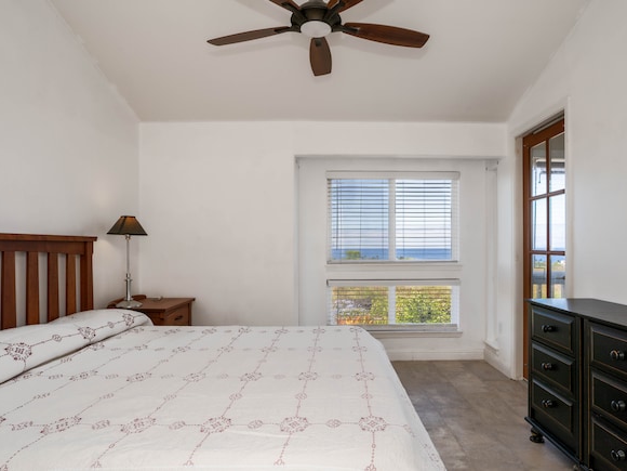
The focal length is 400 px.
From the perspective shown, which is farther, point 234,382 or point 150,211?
point 150,211

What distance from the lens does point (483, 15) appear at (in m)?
2.65

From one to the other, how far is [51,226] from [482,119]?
11.7 feet

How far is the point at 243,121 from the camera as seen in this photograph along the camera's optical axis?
12.3 ft

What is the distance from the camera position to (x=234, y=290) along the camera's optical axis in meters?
3.77

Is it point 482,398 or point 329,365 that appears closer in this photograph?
point 329,365

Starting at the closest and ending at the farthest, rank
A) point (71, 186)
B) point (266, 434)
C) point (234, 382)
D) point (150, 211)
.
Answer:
point (266, 434)
point (234, 382)
point (71, 186)
point (150, 211)

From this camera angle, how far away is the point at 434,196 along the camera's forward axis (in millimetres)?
4162

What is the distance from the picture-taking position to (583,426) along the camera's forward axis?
192cm

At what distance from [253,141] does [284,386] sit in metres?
2.71

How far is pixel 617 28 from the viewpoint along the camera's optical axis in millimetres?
2243

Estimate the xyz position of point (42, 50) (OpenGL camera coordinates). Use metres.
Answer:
(-1.74, 1.19, -2.61)

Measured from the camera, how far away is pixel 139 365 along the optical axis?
1.82m

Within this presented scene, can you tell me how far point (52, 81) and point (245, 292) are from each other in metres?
2.19

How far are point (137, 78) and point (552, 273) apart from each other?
363cm

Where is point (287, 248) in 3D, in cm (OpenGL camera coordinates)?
(-25, -12, -374)

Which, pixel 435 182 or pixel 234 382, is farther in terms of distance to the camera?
pixel 435 182

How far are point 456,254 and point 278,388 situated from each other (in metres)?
3.12

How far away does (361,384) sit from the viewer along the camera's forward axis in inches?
60.7

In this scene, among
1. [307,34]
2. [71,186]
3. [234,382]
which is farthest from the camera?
[71,186]

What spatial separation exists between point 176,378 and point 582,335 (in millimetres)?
1894

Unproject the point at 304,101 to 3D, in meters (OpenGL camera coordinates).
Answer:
(-0.08, 1.17, -3.47)

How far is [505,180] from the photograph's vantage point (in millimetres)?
3653
